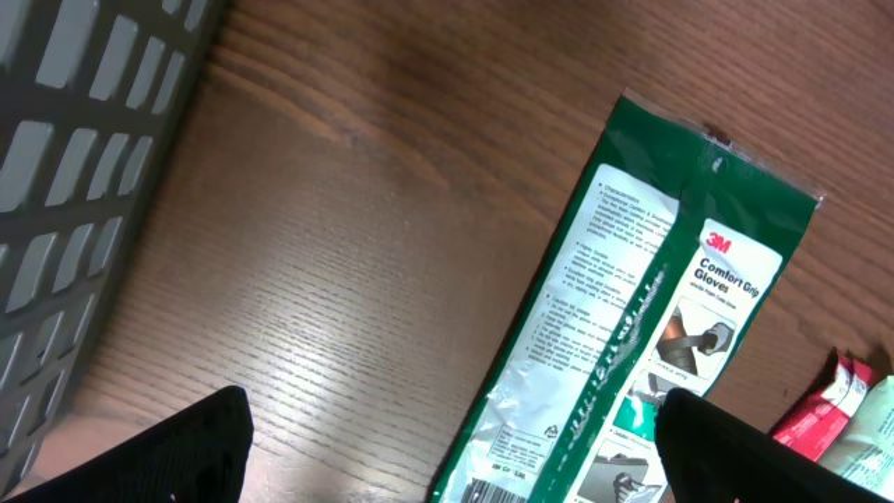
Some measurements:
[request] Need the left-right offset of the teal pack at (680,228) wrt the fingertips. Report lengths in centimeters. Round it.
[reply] Measured sideways from the fingers, the position of the teal pack at (680,228) is 13 centimeters right.
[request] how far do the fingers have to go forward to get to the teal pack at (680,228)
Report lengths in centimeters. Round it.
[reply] Moving straight along its axis, the tool tip reaches the level of the teal pack at (680,228) after 16 centimeters.
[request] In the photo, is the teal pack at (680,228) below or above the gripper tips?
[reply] In the photo, the teal pack at (680,228) is above the gripper tips.
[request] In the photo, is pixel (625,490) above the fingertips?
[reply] No.
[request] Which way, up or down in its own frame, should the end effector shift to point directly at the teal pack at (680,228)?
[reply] In the gripper's own frame, pointing straight at the teal pack at (680,228) requires the gripper to move down.
